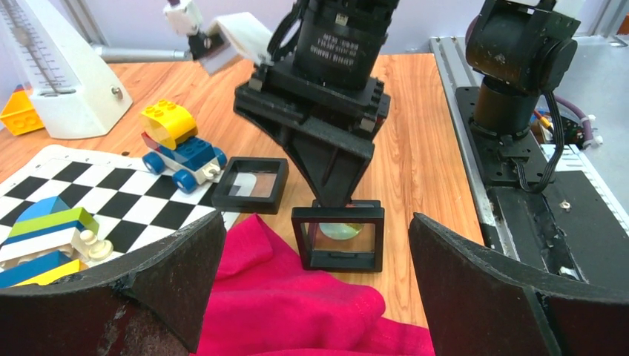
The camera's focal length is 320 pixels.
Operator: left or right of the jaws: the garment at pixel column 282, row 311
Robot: left
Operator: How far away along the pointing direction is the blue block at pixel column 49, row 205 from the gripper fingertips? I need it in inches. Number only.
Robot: 4.2
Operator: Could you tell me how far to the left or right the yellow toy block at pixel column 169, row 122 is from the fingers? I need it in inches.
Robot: 6.2 to the left
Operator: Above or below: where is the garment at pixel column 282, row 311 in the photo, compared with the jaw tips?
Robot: below
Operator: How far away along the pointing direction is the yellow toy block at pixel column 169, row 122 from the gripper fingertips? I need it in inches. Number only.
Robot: 6.9
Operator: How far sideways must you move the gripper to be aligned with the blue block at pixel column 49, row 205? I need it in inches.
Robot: 11.1 to the left
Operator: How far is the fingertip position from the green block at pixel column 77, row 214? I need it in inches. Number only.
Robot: 11.6
